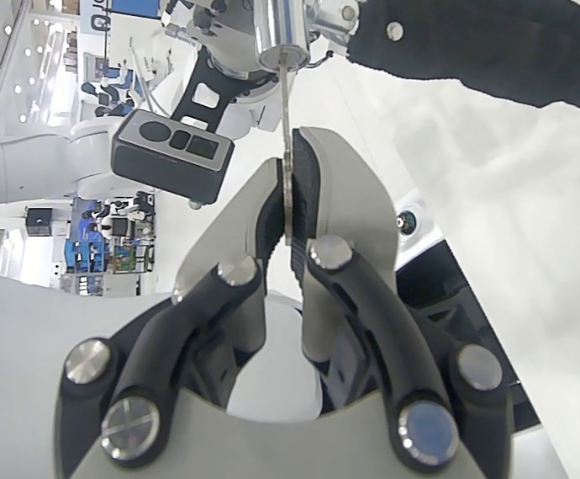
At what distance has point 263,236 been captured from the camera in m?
0.104

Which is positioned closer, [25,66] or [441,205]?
[441,205]

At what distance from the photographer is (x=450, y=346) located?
82 millimetres

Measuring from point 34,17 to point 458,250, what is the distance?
20.552 ft

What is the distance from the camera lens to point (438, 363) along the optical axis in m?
0.079

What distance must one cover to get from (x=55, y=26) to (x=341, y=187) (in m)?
6.305

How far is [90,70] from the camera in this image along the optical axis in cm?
451.5

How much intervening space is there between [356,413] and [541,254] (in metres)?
0.294

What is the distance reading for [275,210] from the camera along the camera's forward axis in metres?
0.111

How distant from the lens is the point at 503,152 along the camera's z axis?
0.326 m

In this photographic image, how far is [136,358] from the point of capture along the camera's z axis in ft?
0.241

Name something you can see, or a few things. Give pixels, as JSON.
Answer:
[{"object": "flat metal key", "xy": [285, 111]}]

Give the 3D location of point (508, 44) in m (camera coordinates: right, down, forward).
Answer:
(0.103, -0.090, 0.181)

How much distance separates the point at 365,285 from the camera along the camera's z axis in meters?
0.085

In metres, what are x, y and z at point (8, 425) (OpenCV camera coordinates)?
(-0.234, 0.156, 0.349)

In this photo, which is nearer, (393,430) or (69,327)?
(393,430)

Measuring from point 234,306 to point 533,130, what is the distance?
30.8cm

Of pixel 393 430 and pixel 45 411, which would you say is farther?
pixel 45 411
